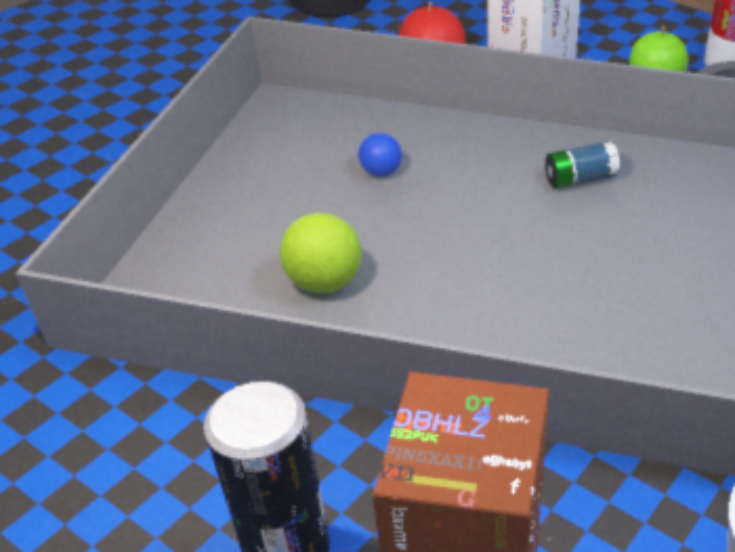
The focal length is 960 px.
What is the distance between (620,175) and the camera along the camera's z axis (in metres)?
0.875

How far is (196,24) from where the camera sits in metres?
1.151

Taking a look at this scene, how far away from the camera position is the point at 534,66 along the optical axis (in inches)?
35.98

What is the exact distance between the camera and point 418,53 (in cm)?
94.9

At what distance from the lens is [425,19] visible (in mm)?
996

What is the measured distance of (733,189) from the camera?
846mm

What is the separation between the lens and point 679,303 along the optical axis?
2.433 feet

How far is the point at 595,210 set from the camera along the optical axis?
83.8 centimetres

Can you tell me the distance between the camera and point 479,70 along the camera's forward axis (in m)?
0.938
